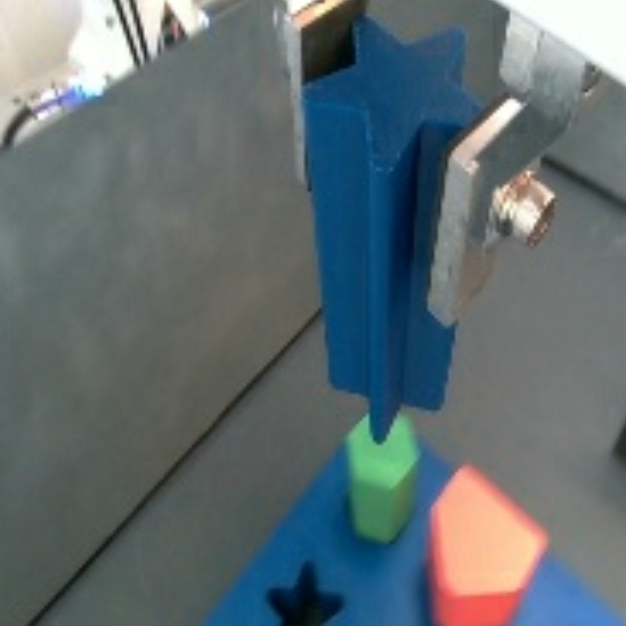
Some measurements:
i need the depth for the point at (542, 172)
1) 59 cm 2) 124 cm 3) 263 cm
1) 59 cm
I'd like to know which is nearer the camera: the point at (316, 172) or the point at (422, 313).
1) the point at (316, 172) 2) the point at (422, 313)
1) the point at (316, 172)
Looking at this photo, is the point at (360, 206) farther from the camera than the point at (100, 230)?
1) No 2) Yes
1) No
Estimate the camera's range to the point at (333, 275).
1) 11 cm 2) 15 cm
2) 15 cm
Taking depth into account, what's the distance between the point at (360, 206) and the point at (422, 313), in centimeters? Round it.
4 cm.
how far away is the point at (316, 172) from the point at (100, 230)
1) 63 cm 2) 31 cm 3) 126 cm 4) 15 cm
2) 31 cm
